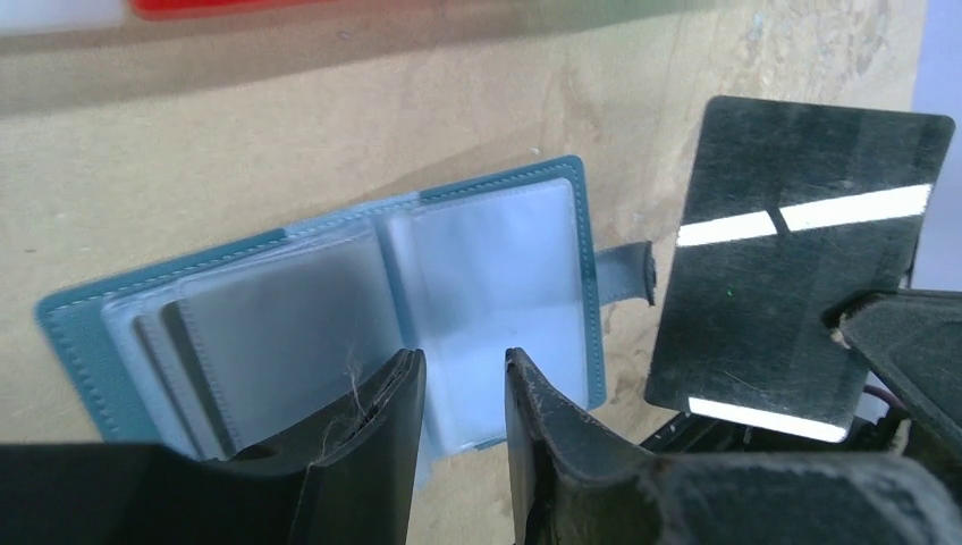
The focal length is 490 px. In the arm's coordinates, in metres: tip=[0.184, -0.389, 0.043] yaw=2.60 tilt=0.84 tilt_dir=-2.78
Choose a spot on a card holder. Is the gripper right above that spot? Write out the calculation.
Card holder: at (211, 343)
Where the gripper would land: (437, 345)
Error right in the image ≈ -0.064 m
Error up in the image ≈ 0.011 m
Image right, in the arm's axes = (cos(yaw), sin(yaw)) = (cos(2.60), sin(2.60)) = (-0.857, 0.516)
Image up, in the arm's axes = (-sin(yaw), cos(yaw)) = (-0.516, -0.857)
Move = error right × image right + error up × image up = -0.064 × (-0.857, 0.516) + 0.011 × (-0.516, -0.857) = (0.049, -0.042) m
Target = tip + move = (0.184, -0.389) + (0.049, -0.042) = (0.233, -0.431) m
Length of the move = √(0.049² + (-0.042)²) = 0.065 m
Lined up (within 0.02 m)? 0.065 ≥ 0.02, so no
